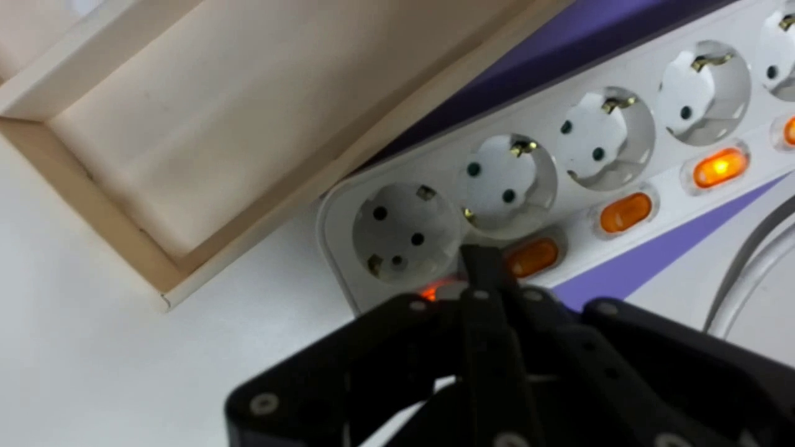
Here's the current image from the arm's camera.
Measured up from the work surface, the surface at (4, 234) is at 0 mm.
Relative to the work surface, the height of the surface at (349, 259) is 38 mm.
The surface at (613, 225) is 36 mm above the work surface.
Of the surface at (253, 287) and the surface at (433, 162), the surface at (433, 162) is higher.
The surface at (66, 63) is 23 mm above the work surface.
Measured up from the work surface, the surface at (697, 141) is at 32 mm.
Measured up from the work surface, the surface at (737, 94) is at 33 mm.
